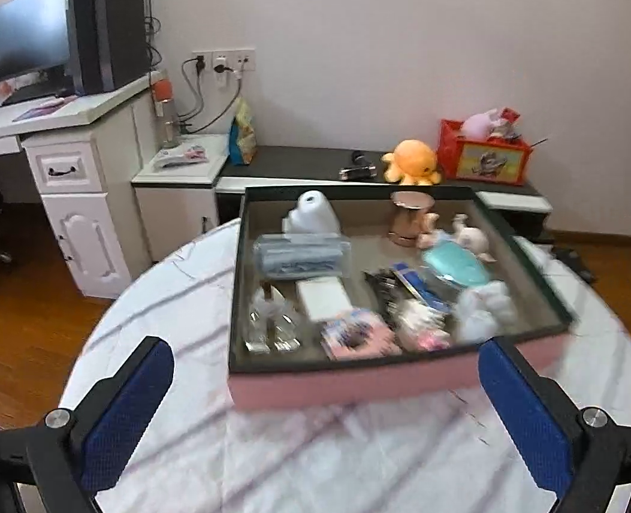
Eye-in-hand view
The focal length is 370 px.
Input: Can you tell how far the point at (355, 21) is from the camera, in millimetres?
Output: Somewhere near 1117 millimetres.
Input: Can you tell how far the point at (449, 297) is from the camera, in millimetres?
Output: Somewhere near 318 millimetres.
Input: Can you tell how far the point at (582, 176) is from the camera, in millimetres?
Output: Somewhere near 1426 millimetres.
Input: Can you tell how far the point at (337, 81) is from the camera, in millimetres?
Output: Somewhere near 1261 millimetres.
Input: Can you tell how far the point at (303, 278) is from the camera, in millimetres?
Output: Somewhere near 343 millimetres.
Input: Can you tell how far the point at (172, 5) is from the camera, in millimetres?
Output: Somewhere near 1068 millimetres.
